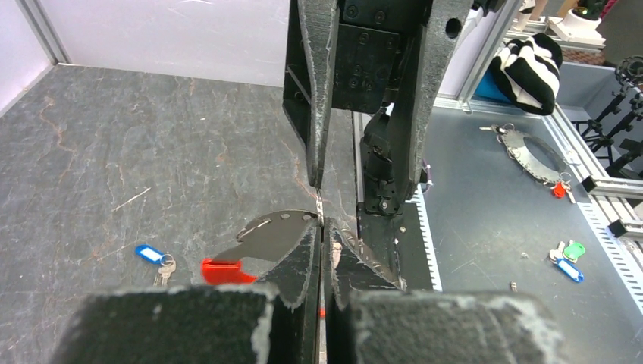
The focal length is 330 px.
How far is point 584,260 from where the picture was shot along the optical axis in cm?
58.6

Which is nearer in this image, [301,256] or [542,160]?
[301,256]

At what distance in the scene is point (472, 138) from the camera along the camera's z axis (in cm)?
77.4

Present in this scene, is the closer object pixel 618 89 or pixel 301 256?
pixel 301 256

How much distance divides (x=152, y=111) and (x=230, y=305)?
0.779m

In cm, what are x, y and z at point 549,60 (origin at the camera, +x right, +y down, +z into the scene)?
(58.6, -32.3, 85.4)

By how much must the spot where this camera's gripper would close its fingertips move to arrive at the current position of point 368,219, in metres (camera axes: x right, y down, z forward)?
(0.077, 0.047, 0.436)

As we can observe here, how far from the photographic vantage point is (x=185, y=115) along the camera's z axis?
0.704 m

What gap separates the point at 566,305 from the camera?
1.720 feet

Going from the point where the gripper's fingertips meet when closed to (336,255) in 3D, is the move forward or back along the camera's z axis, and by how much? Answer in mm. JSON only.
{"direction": "back", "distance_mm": 50}

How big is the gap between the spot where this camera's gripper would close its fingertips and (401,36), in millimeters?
110

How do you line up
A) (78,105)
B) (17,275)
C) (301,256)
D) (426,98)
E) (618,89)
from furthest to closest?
(618,89)
(78,105)
(17,275)
(426,98)
(301,256)

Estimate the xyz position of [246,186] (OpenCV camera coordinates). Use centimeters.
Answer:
(-14.7, 0.6, 60.3)

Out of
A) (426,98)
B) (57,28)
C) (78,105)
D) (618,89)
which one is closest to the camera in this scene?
(426,98)

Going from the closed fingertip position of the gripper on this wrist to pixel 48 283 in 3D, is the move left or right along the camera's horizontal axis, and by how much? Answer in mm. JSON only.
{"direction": "left", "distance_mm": 385}

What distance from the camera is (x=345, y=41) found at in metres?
0.180

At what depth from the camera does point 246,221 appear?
0.554 m

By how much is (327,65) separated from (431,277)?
464mm

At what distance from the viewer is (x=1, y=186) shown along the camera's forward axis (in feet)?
1.772

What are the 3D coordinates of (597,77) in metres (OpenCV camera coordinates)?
(0.983, -0.382, 1.180)

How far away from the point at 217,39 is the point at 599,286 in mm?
911

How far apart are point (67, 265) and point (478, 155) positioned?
78.8 centimetres

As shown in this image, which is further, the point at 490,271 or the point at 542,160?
the point at 542,160

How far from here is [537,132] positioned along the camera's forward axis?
0.821m

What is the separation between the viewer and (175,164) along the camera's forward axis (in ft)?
2.014

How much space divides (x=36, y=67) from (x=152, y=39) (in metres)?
0.260

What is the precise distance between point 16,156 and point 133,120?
0.655ft
